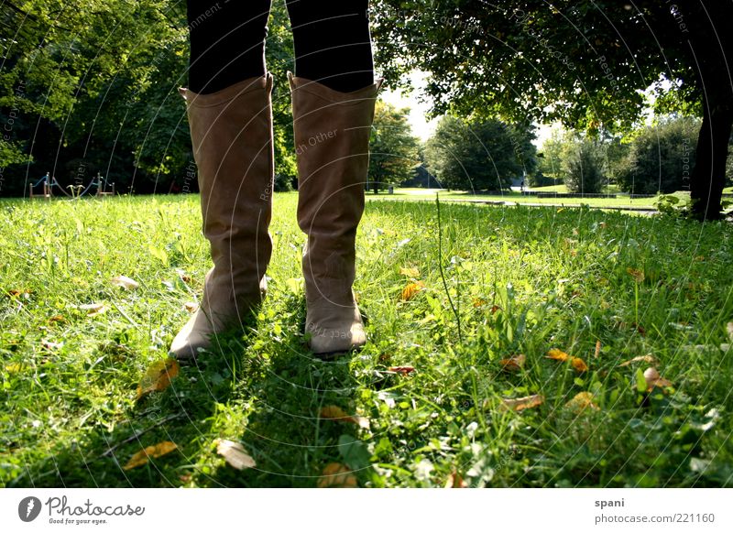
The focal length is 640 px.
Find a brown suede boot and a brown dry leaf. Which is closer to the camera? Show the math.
Brown suede boot: at (232, 203), depth ≈ 101.8 cm
Brown dry leaf: at (149, 454), depth ≈ 82.2 cm
Comparison: 82.2 < 101.8
Closer to the camera: brown dry leaf
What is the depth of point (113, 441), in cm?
83.7
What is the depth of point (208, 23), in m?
0.987
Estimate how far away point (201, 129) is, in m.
1.016
